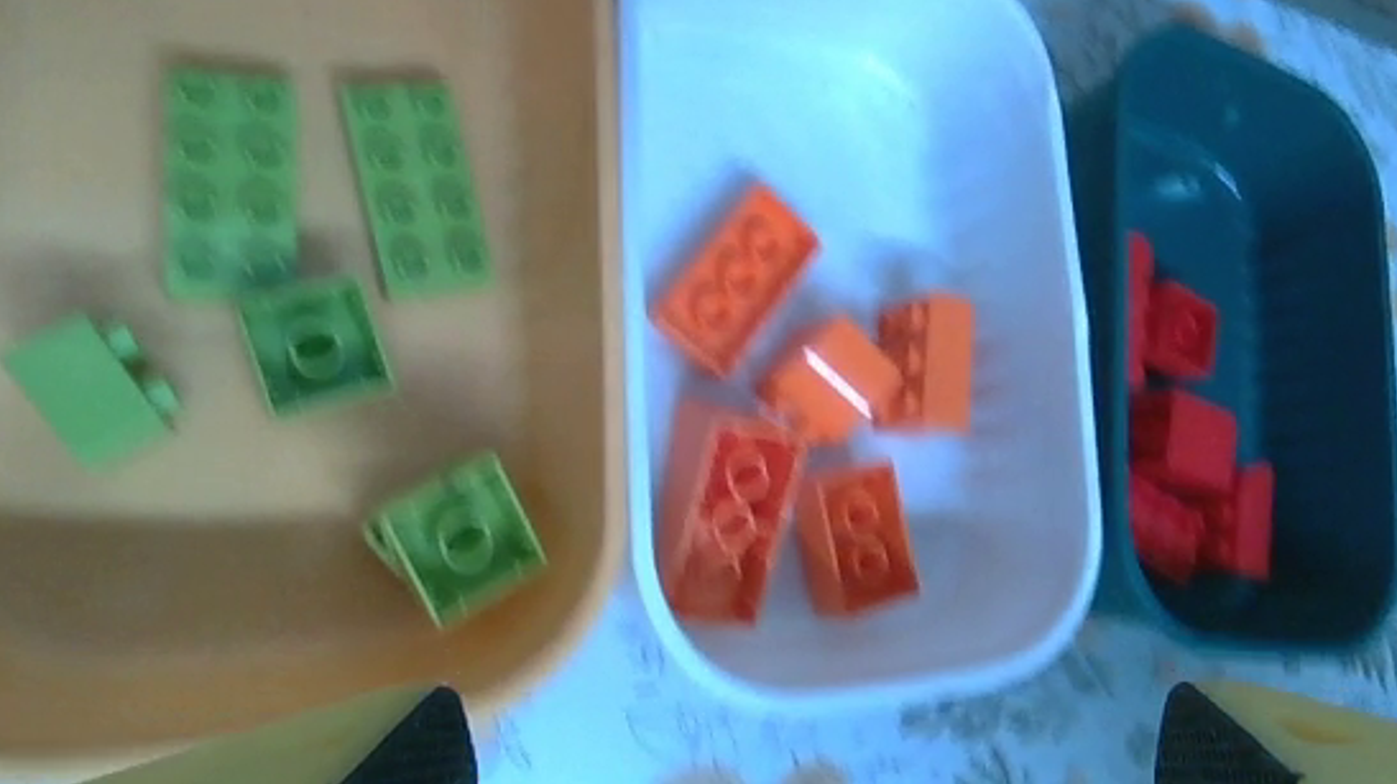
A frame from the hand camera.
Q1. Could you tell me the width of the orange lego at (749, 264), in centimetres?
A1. 3.1

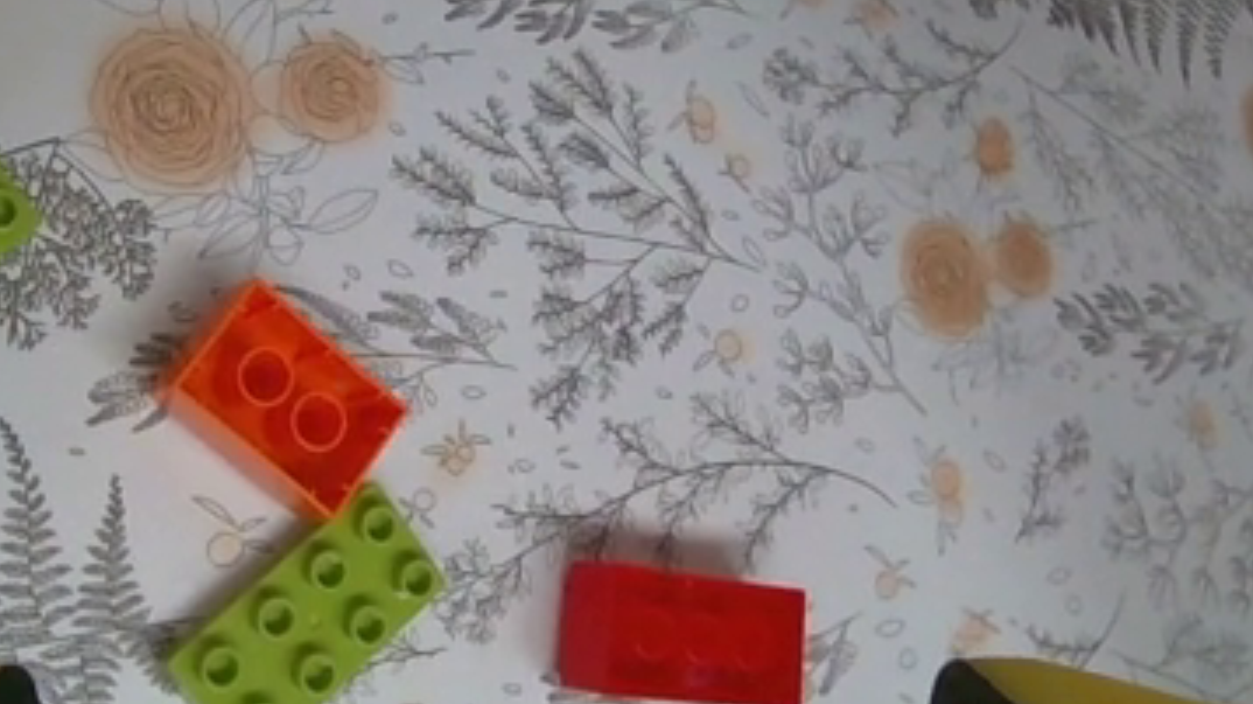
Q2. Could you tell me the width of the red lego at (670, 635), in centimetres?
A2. 3.0

